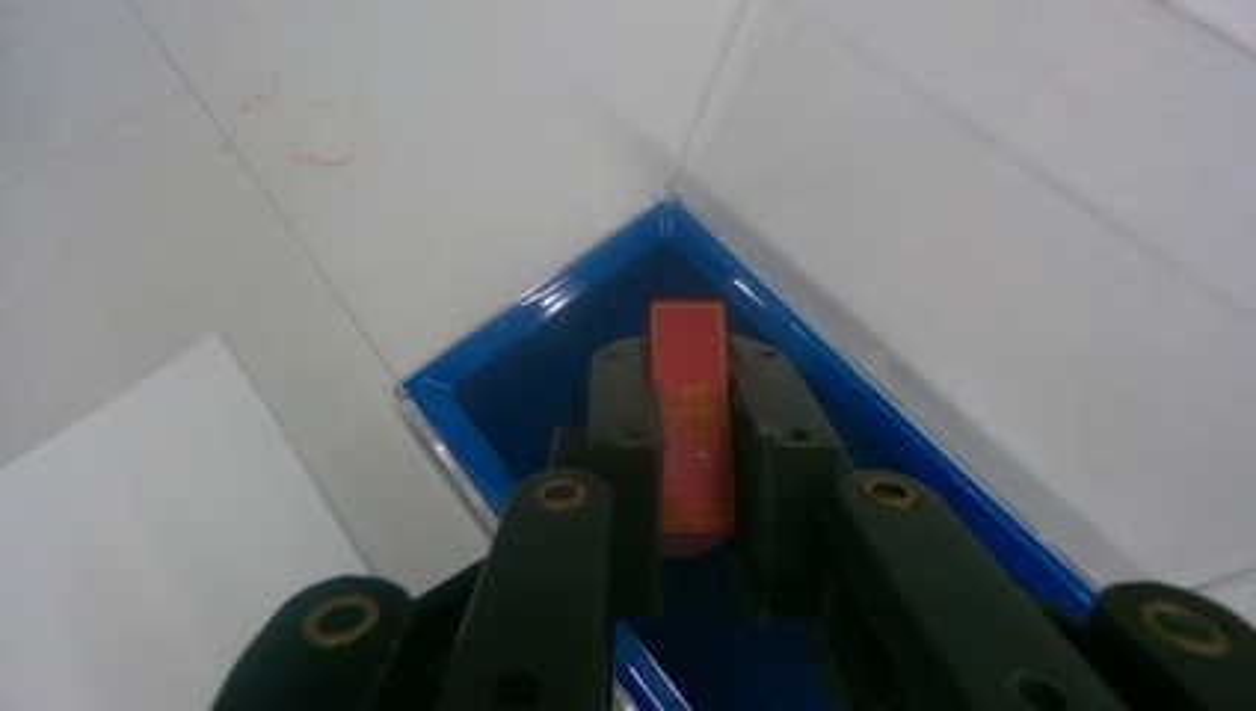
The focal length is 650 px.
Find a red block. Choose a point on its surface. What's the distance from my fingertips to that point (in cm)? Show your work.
Where the fingertips would meet: pixel (677, 392), depth ≈ 11.2 cm
Red block: pixel (685, 321), depth ≈ 9.9 cm
Forward = object depth − fingertip depth = 9.9 − 11.2 = -1.3 cm
Right of the fingertips ≈ 0.0 cm
Down from the fingertips ≈ -1.2 cm
Straight-line distance = √(forward² + right² + down²) = √((-1.3)² + 0.0² + (-1.2)²) = 1.8 cm
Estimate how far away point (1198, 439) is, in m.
0.156
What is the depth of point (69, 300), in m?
0.181
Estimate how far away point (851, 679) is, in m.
0.066
